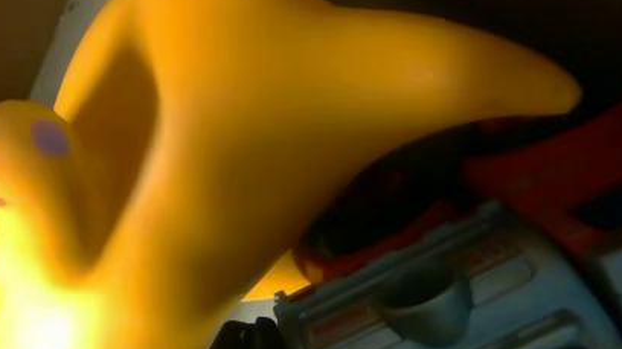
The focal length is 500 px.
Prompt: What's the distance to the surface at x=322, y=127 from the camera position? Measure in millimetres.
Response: 96 millimetres

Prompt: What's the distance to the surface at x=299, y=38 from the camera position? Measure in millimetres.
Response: 95 millimetres

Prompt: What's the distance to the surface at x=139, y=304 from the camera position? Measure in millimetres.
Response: 91 millimetres

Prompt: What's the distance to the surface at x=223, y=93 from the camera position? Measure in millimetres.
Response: 92 millimetres

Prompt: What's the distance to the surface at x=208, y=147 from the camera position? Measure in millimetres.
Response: 92 millimetres

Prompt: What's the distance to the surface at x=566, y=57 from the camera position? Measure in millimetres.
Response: 142 millimetres

